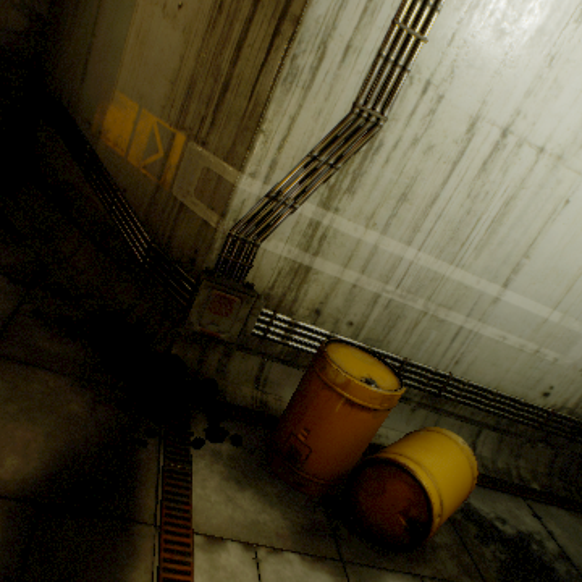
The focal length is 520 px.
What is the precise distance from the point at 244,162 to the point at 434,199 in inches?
71.4

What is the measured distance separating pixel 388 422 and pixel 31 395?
387cm

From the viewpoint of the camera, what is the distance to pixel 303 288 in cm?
521

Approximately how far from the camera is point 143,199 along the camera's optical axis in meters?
5.58

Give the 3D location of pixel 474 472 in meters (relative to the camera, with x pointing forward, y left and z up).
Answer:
(4.71, -1.71, -1.72)

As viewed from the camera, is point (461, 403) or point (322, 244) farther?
point (461, 403)

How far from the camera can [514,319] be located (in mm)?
5826

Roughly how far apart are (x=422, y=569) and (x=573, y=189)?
12.6ft

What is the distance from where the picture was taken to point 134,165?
18.7 ft

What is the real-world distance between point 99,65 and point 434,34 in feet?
12.2

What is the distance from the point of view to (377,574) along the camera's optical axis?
3837 mm

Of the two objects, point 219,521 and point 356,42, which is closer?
point 219,521

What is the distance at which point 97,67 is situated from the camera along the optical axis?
20.3ft

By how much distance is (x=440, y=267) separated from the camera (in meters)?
5.40

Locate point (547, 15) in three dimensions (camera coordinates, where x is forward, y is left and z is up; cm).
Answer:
(466, -206, 217)

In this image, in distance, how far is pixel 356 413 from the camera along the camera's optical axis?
4.06m

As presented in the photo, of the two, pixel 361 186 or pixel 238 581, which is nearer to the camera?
pixel 238 581

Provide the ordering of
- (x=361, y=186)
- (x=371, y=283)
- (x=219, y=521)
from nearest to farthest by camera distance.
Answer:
(x=219, y=521)
(x=361, y=186)
(x=371, y=283)

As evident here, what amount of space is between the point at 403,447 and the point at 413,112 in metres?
2.87

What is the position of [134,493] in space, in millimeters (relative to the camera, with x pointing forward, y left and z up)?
(3504, 1124, -1469)

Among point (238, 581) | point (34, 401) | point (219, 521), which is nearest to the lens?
point (238, 581)

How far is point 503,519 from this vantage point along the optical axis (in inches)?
214

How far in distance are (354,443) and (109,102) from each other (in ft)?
15.0
